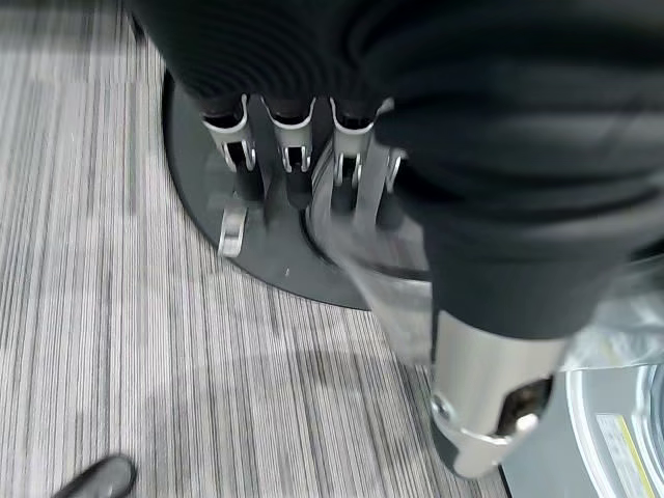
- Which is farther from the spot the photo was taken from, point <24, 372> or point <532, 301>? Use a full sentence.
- Of the pair point <24, 372> and point <532, 301>, the one farther out is point <24, 372>.
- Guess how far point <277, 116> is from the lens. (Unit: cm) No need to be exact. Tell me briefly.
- The depth at point <277, 116> is 13 centimeters.
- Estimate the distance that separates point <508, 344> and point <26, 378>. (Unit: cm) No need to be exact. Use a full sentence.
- The segment joining point <508, 344> and point <26, 378> has a length of 65 centimeters.
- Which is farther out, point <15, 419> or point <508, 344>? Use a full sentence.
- Seen from the camera, of point <15, 419> and point <508, 344> the further one is point <15, 419>.
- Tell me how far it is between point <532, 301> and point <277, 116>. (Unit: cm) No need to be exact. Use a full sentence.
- The segment joining point <532, 301> and point <277, 116> has a length of 12 centimeters.
